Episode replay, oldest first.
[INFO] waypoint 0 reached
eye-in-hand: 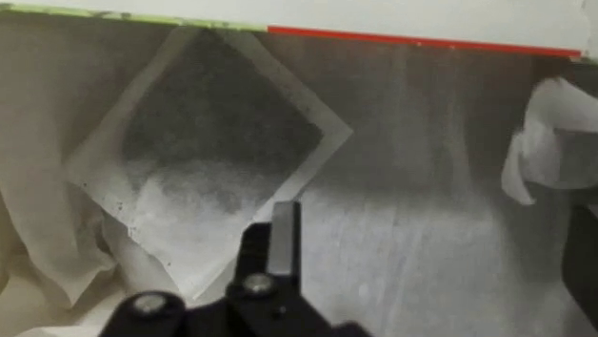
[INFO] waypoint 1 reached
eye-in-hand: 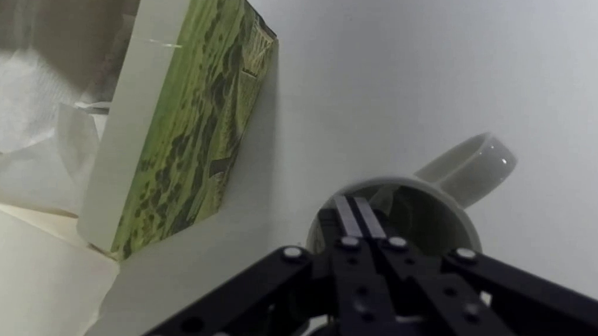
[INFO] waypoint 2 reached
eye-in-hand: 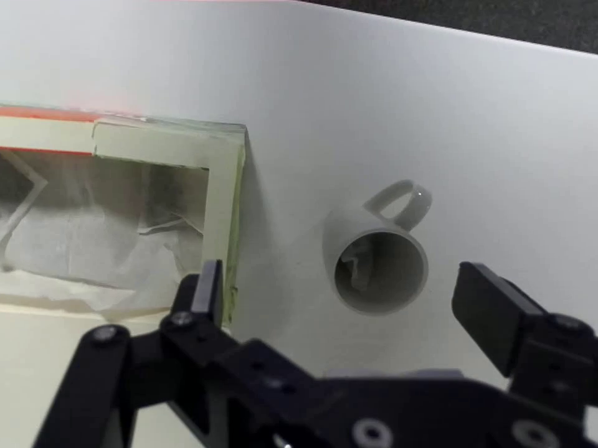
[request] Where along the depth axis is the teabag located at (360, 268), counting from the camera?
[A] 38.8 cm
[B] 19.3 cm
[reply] A
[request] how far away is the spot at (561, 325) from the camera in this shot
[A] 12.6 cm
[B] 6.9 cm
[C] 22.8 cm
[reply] A
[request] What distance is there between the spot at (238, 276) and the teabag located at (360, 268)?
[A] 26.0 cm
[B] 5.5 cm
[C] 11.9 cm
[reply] C
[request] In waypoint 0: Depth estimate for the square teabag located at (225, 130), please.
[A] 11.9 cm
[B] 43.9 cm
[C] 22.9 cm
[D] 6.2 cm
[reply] C
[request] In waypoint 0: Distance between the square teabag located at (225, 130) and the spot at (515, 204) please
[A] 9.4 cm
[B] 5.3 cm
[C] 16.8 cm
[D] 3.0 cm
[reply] A
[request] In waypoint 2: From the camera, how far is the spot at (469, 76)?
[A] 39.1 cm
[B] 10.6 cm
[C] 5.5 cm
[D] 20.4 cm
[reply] A
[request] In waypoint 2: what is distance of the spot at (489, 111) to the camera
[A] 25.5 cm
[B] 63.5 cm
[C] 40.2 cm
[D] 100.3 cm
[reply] C
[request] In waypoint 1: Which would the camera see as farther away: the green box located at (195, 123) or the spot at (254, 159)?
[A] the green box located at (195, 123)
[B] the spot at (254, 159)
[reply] B
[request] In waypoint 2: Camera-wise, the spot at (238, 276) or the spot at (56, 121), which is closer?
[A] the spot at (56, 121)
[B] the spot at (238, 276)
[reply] A
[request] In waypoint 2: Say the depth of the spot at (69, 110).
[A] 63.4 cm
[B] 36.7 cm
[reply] B
